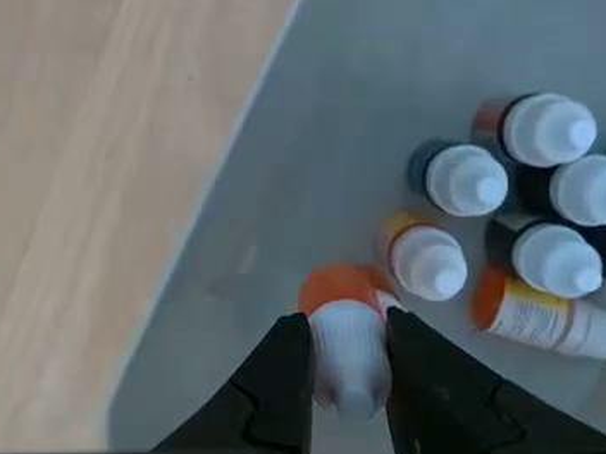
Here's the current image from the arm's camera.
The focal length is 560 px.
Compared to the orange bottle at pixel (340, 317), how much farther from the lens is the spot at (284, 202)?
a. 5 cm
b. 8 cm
b
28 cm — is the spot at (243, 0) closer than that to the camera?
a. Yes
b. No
a
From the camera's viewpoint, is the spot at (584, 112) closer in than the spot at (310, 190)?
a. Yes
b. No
a
